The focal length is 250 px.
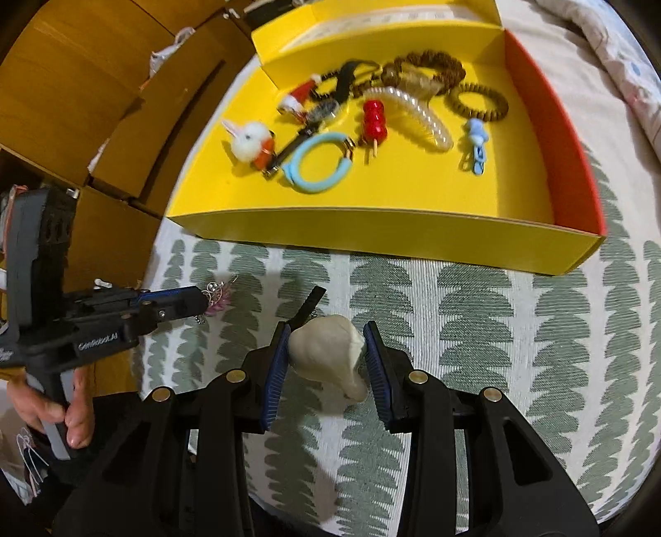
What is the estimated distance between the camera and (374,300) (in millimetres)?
171

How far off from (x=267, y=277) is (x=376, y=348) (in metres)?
0.146

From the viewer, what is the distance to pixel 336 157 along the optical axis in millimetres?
209

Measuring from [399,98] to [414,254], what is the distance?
5.06 inches

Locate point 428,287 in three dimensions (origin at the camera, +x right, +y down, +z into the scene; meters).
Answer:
(0.064, 0.014, 0.151)

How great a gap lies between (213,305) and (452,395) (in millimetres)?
228

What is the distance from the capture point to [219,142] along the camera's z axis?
0.837ft

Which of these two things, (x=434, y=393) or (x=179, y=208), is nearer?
(x=434, y=393)

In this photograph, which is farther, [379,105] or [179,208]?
[179,208]

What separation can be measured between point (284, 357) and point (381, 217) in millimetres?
79

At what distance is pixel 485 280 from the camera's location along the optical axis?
132 millimetres

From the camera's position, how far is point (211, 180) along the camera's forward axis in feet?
0.845

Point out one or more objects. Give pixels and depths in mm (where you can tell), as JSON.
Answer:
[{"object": "light blue bangle", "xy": [318, 163]}, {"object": "yellow box", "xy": [372, 235], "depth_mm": 145}, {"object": "dark clip", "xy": [307, 307]}, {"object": "white rabbit charm", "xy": [250, 138], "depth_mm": 218}]

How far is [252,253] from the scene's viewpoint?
237 mm

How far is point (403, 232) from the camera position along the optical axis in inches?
5.16

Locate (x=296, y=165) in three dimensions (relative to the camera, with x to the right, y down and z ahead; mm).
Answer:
(-27, -89, 214)

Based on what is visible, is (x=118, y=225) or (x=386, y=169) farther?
(x=118, y=225)

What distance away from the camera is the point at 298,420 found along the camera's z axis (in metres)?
0.171
